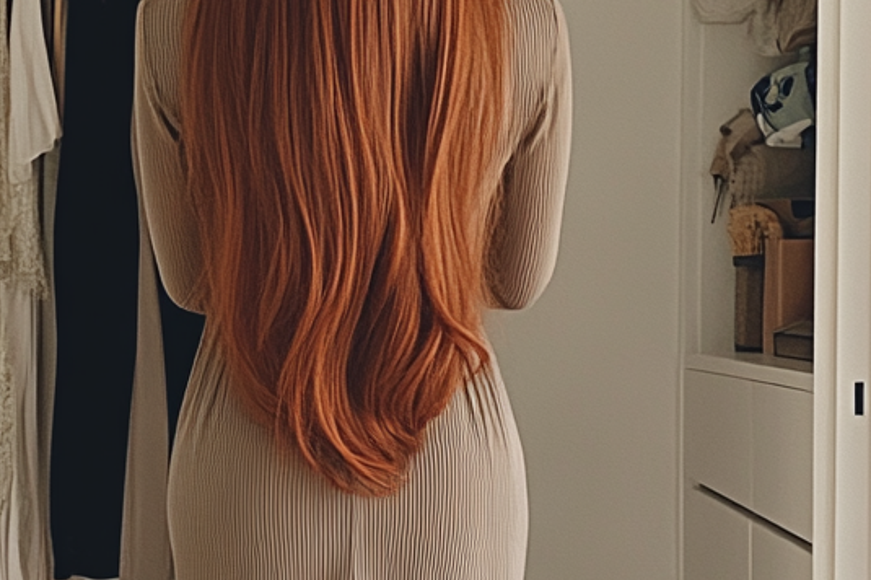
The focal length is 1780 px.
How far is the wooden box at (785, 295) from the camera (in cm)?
270.9
